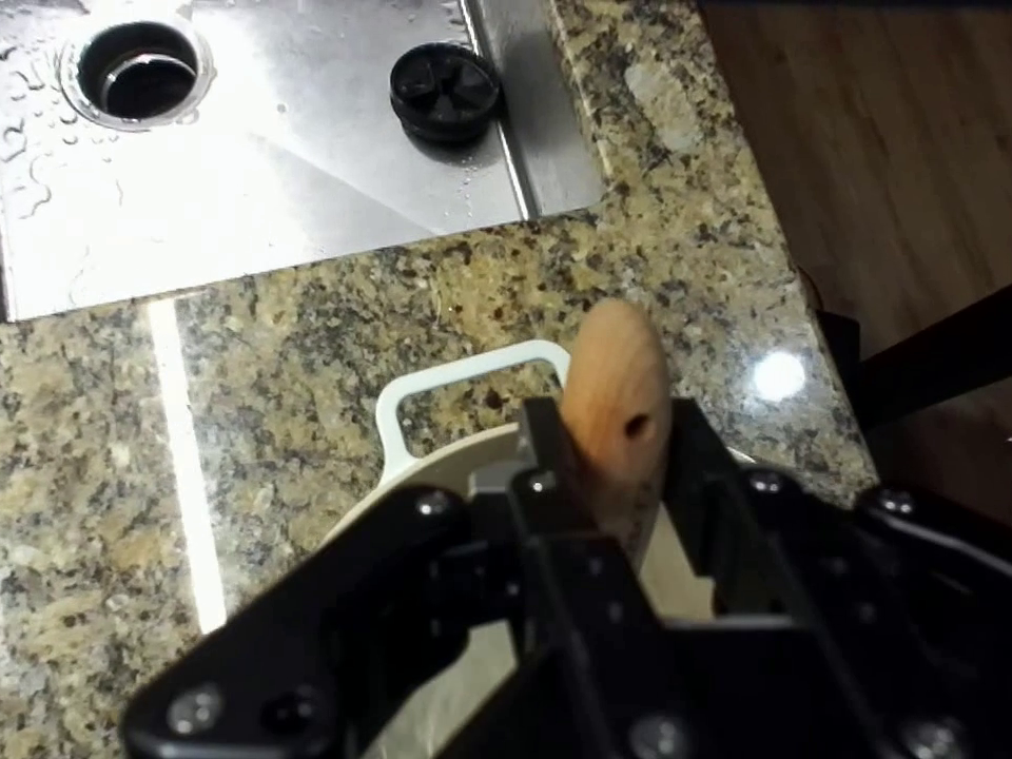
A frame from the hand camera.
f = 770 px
which of the handle at pixel (529, 351) and the black drain stopper does the camera see from farther away
(A) the black drain stopper (B) the handle
A
Not the length, the width: how wide is the black drain stopper?
(A) 84 mm (B) 495 mm (C) 152 mm (D) 275 mm
A
What's the straight distance from the black drain stopper at pixel (445, 80) over to the handle at pixel (529, 351)?
(A) 372 mm (B) 3000 mm (C) 1496 mm (D) 746 mm
A
